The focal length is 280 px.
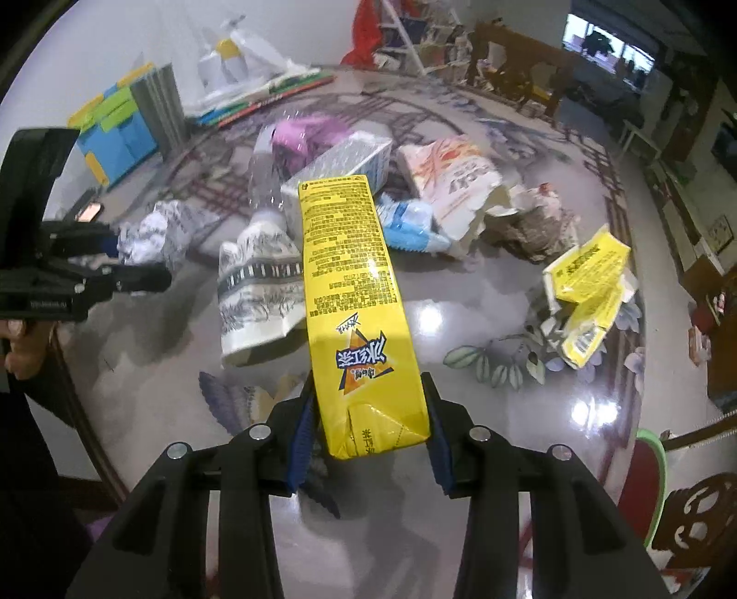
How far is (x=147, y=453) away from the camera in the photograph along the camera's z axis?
0.462 feet

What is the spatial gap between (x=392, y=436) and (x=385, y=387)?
0.017 m

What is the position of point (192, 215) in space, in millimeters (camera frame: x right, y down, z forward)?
(-125, -67, 165)

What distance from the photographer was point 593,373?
0.168 m

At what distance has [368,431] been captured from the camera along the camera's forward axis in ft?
0.294

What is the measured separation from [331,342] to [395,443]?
43 millimetres

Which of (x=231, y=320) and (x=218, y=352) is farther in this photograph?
(x=218, y=352)

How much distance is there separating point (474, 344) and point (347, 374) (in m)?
0.118

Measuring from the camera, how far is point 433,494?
0.138 m

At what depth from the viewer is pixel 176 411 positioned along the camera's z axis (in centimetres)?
15.9

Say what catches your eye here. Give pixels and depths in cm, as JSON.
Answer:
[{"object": "long yellow drink carton", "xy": [350, 295], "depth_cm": 10.8}, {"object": "flattened yellow carton", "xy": [585, 295], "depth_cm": 15.3}, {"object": "brown crumpled wrapper", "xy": [530, 226], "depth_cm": 18.0}]

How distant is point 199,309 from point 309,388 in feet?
0.496

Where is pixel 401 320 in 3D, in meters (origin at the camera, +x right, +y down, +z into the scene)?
(0.012, 0.004, 0.106)

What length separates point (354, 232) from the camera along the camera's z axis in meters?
0.121

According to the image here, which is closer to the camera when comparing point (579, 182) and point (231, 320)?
point (231, 320)

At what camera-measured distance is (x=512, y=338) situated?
18.5 centimetres

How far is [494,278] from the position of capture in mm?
210

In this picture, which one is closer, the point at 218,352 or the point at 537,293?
the point at 218,352
